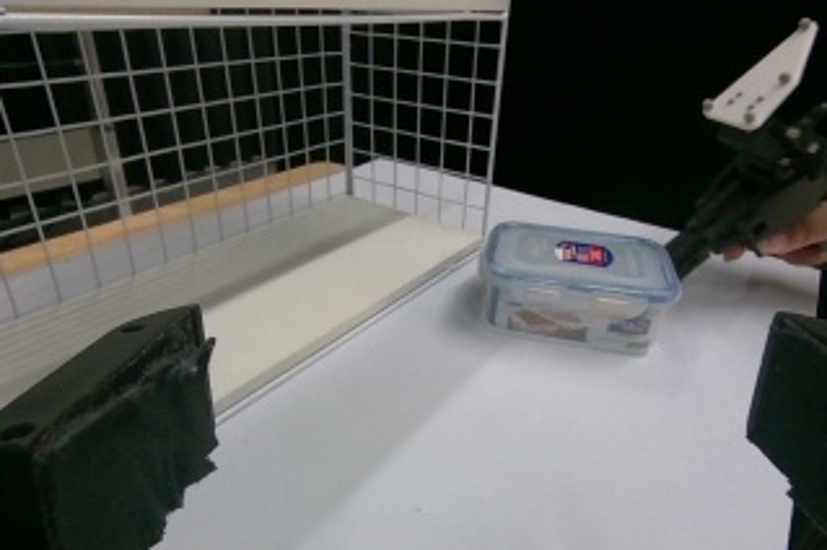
What does the container at pixel x=582, y=286 measure across (inches)? Leave out the unit. 4.9
What's the camera depth reading for the container at pixel x=582, y=286 (inches)? Leave out the unit. 14.1
